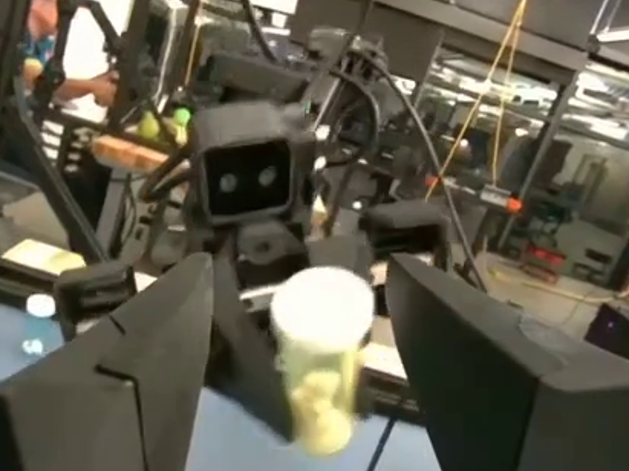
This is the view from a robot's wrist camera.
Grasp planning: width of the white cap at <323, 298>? 2.8 cm.
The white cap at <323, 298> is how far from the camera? 14.3 cm.
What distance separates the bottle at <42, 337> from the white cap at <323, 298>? 48.4 cm.
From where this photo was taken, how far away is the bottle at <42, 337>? 53.4 cm.
